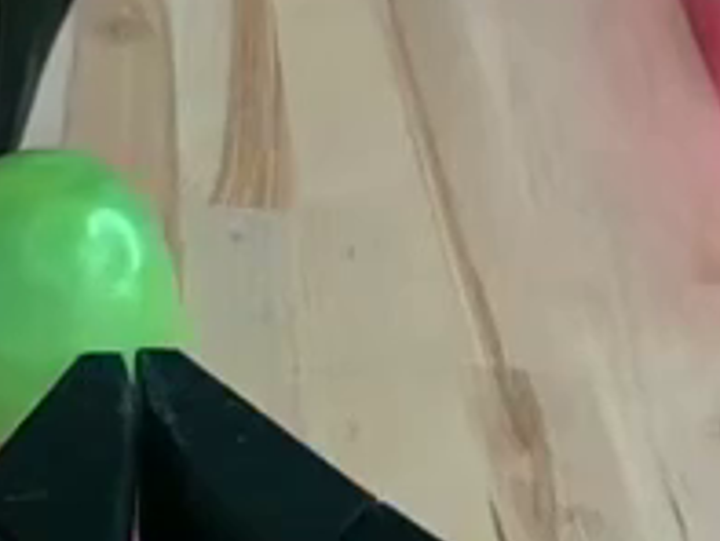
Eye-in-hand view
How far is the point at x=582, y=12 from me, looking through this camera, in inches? 22.6
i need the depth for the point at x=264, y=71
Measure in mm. 489
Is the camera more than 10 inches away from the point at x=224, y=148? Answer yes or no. yes
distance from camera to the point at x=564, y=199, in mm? 477
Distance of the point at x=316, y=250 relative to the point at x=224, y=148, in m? 0.058
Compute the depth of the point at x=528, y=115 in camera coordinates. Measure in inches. 20.0
